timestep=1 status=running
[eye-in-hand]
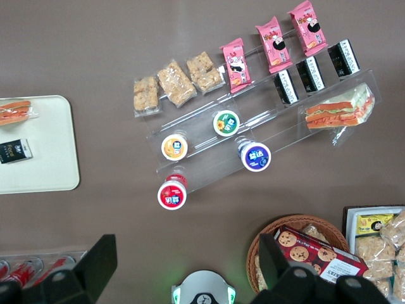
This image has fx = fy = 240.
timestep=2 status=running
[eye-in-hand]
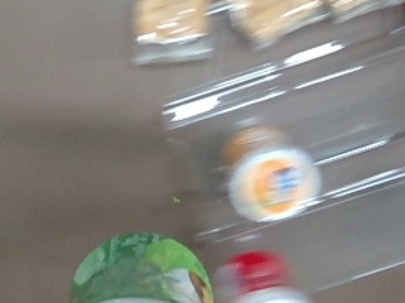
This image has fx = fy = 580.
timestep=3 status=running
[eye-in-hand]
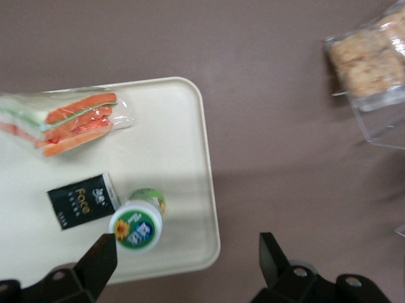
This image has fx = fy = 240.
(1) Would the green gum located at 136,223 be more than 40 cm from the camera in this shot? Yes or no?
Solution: No.
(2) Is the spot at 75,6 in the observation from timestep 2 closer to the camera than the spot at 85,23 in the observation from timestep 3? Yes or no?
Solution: No.
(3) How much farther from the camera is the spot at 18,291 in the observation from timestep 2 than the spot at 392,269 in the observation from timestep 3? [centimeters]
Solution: 24.1 cm.
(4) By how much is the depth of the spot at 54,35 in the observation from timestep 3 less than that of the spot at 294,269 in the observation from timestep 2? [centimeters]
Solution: 32.4 cm.
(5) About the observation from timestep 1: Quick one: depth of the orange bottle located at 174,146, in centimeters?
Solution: Approx. 51.7 cm.
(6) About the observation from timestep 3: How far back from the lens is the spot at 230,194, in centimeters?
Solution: Approx. 34.8 cm.
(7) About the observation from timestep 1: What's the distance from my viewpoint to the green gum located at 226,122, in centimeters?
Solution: Approx. 51.4 cm.
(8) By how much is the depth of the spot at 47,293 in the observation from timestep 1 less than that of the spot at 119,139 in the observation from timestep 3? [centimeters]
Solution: 24.1 cm.
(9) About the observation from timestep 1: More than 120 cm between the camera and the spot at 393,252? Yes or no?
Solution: No.
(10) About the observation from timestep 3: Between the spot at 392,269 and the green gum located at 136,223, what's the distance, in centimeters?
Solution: Approx. 40.1 cm.
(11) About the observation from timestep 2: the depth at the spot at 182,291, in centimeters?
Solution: Approx. 16.3 cm.
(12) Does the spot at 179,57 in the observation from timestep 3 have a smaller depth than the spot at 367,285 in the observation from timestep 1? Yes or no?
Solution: No.
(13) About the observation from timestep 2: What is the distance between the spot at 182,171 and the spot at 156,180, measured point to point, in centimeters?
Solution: Approx. 2.8 cm.
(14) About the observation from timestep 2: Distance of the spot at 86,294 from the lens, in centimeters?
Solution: Approx. 15.7 cm.
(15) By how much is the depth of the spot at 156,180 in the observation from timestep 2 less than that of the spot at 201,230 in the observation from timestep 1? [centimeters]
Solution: 12.3 cm.
